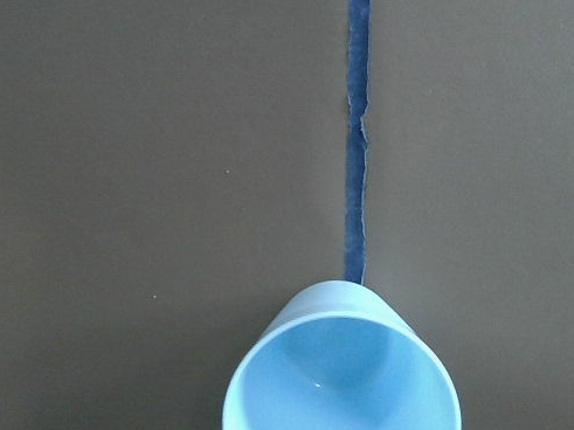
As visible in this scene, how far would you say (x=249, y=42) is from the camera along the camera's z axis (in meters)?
0.243

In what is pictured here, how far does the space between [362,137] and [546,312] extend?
11.9 centimetres

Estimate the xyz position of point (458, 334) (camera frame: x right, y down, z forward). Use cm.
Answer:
(8.1, 5.7, 25.3)

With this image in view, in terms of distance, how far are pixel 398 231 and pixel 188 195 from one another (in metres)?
0.099

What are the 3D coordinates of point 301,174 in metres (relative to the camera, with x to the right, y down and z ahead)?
(0.007, -0.019, 0.249)

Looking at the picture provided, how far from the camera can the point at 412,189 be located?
0.247 meters

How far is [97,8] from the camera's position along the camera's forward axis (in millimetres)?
246

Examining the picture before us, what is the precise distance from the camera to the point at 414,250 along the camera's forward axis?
25.0 cm

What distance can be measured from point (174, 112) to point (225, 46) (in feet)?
0.124

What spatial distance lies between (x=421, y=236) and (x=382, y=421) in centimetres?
8.3

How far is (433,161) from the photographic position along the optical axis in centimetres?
24.4

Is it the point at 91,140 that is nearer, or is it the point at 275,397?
the point at 275,397

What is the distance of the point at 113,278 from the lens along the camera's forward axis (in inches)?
10.28

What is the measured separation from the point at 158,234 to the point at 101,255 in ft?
0.097

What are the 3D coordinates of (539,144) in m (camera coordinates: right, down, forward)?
(0.114, -0.032, 0.240)

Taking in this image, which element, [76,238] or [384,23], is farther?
[76,238]

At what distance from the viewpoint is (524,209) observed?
24.4 centimetres

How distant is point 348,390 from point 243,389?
0.073m

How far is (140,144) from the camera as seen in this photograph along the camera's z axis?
252mm

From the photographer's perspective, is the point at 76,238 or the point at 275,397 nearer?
the point at 275,397

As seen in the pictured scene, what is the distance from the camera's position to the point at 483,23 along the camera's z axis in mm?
235
